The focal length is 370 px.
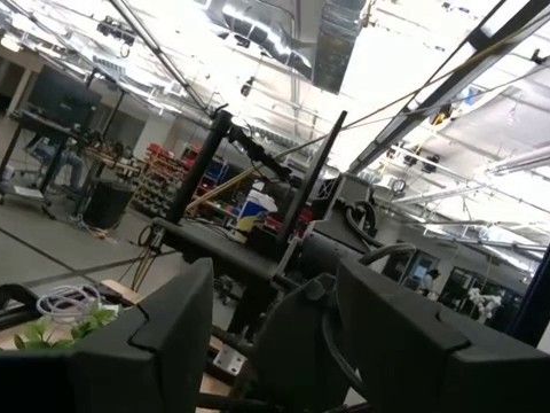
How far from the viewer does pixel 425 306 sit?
76mm

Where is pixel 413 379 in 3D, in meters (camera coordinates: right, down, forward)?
(0.025, 0.031, 0.069)

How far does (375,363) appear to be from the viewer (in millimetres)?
83

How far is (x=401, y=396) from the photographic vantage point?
73 mm

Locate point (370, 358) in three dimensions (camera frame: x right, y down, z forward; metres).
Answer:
(0.021, 0.034, 0.085)

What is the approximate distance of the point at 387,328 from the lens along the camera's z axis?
0.254 ft

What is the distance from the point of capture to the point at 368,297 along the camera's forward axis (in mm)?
85

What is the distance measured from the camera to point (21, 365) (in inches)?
1.26

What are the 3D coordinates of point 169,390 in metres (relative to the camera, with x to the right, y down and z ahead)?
(-0.018, 0.032, 0.062)

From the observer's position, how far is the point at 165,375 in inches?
2.35

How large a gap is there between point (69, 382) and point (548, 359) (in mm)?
51

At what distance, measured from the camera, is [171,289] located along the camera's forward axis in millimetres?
80

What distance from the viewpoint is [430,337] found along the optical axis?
2.53 inches
